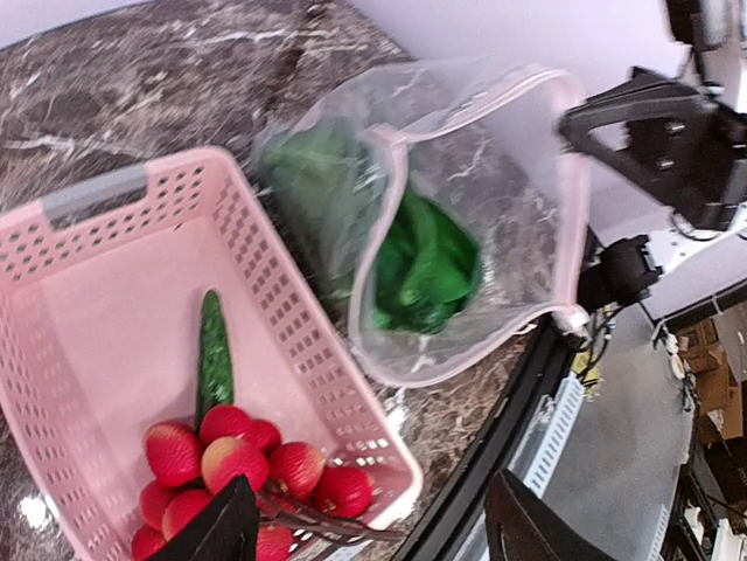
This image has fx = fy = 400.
Measured along the approach axis, the fingertips are short of the pink perforated plastic basket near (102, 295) by 18.1 cm.
The left/right gap between the gripper fingers and the pink perforated plastic basket measures 21.2 cm left.
With the gripper as reference, the slim cucumber near (216, 368) sits to the left.
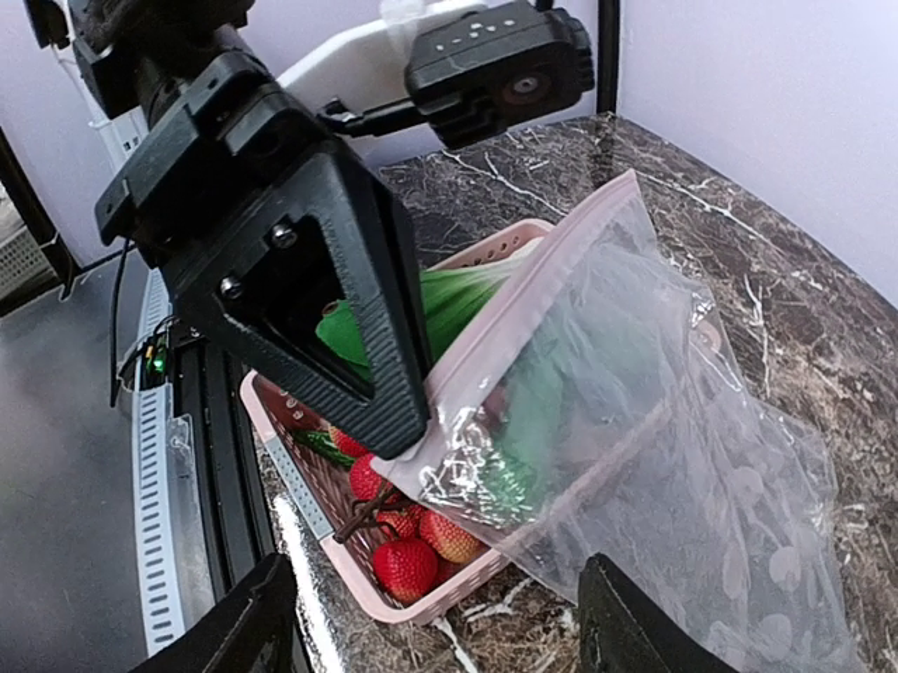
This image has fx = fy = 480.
Measured along the approach axis, the fingertips are short of the basket near (319, 508) by 12.8 cm.
The left/right gap between the gripper fingers and the basket near (319, 508) measures 6.7 cm left.
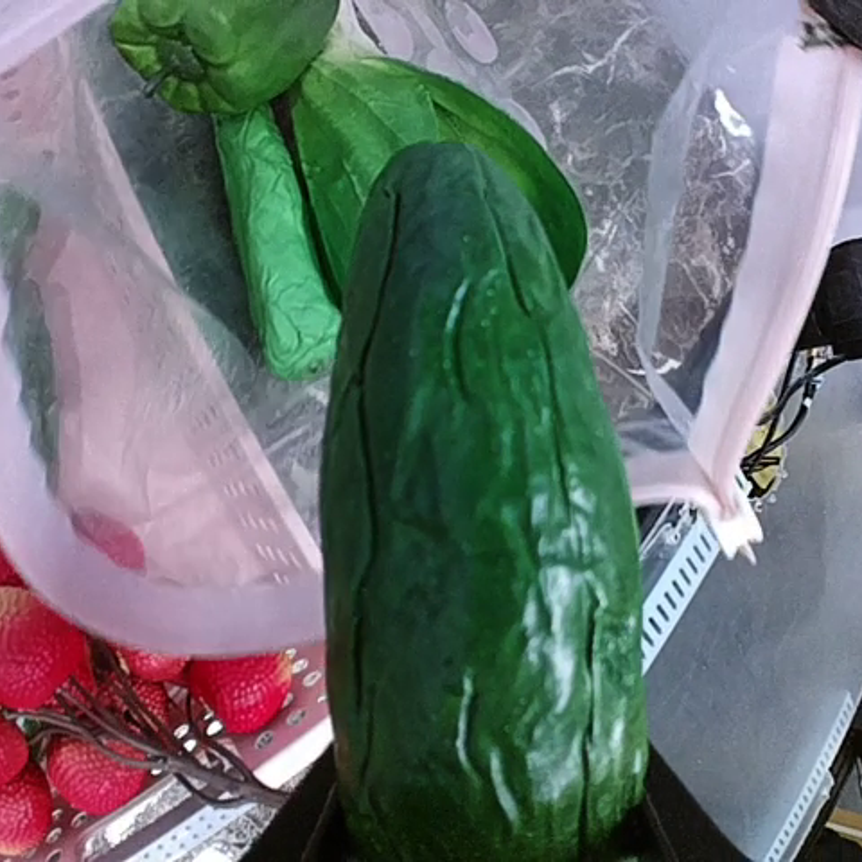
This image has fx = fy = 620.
Measured along the approach axis, the fingertips are short of the green pepper near (214, 54) by 14.7 cm.
The left/right gap between the gripper fingers and the green pepper near (214, 54) measures 9.3 cm left.
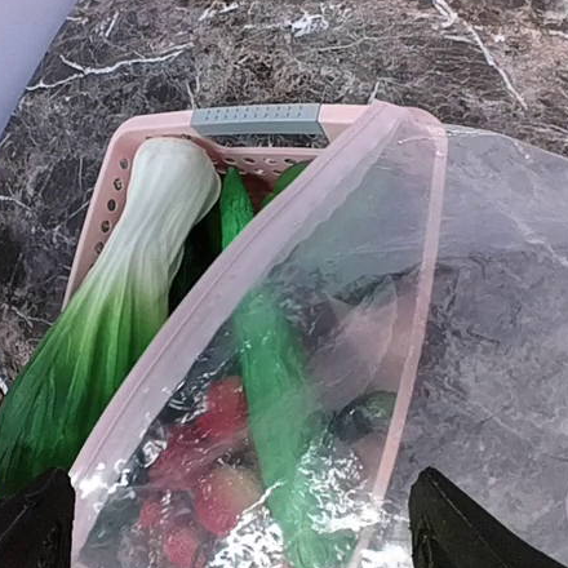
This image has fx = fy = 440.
Measured along the approach axis, the fingertips are short of the grey handle by 17.8 cm.
The left/right gap between the gripper fingers and the grey handle measures 0.8 cm right.
